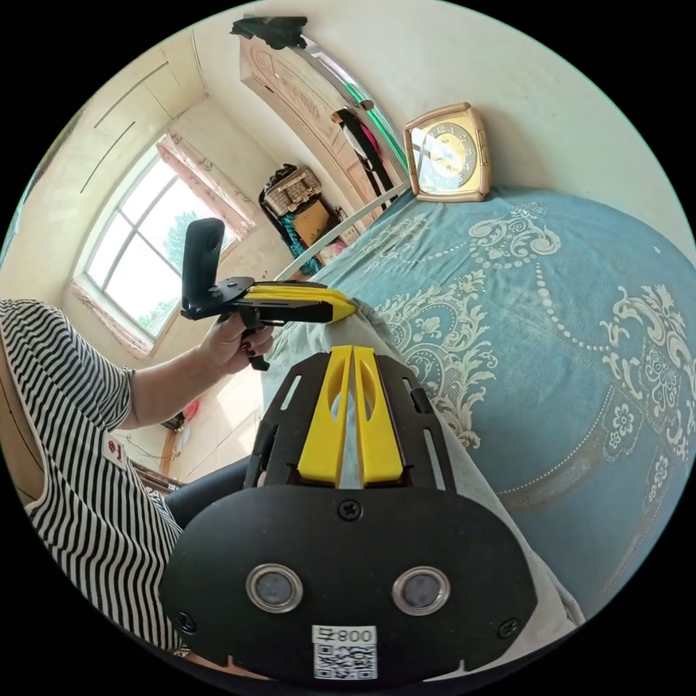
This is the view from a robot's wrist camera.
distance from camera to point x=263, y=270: 2.67 m
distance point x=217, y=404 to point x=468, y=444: 2.71 m
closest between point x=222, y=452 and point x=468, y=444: point x=468, y=444
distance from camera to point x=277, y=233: 2.43 m
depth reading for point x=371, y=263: 0.60 m
